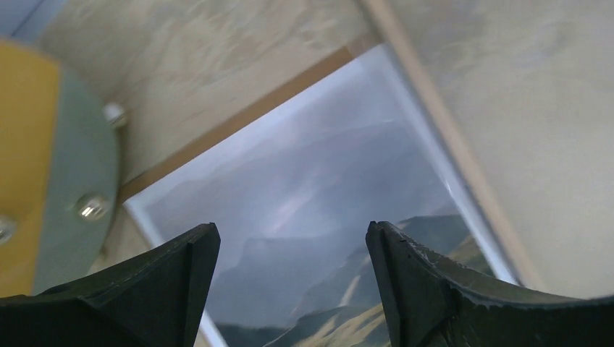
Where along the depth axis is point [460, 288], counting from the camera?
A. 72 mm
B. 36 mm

A.

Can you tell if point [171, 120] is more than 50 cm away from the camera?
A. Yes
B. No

B.

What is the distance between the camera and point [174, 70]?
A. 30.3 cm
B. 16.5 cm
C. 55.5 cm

A.

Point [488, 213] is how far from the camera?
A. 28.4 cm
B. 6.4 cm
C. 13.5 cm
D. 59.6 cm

A.

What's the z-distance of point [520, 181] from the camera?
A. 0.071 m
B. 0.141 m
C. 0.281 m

C.

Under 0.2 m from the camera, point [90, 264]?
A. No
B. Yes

A.

